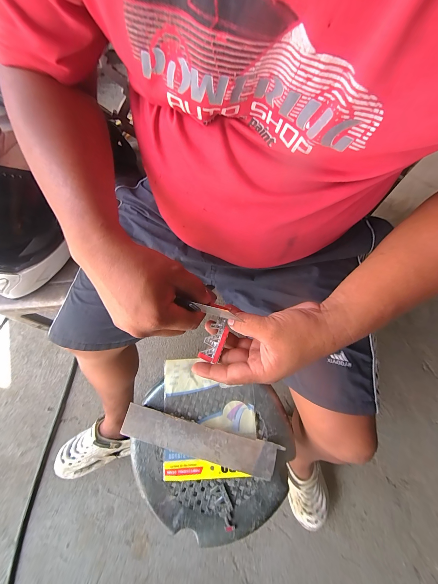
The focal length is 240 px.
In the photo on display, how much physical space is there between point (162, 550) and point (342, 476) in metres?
0.643

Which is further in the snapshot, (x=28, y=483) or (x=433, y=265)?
(x=28, y=483)

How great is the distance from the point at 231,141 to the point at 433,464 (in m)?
1.206

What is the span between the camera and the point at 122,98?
571 mm

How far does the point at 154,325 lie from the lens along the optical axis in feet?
0.782

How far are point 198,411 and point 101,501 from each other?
65.7cm

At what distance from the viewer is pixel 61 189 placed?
0.809 ft

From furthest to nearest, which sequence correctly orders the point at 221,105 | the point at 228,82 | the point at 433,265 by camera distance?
1. the point at 433,265
2. the point at 221,105
3. the point at 228,82

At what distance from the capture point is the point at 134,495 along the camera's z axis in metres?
0.798

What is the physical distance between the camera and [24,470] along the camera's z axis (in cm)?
80.9

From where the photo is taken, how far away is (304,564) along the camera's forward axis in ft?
2.449

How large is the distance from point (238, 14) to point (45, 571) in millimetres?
1323

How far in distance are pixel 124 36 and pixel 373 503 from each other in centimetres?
125.7

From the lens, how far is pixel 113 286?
0.783ft

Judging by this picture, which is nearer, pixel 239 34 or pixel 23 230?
pixel 239 34

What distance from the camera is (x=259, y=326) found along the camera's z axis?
0.831 feet

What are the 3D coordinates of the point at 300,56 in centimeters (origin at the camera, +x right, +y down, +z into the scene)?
(5.5, -16.0, 16.0)

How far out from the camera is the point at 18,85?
24.6cm

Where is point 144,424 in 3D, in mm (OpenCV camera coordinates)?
(-142, 254, 450)

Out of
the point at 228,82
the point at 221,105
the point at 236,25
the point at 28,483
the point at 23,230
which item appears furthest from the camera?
the point at 28,483

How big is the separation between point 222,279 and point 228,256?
0.098 meters

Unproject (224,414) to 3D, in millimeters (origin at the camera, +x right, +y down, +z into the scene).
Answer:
(11, 245, 471)

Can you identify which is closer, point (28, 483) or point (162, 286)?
point (162, 286)
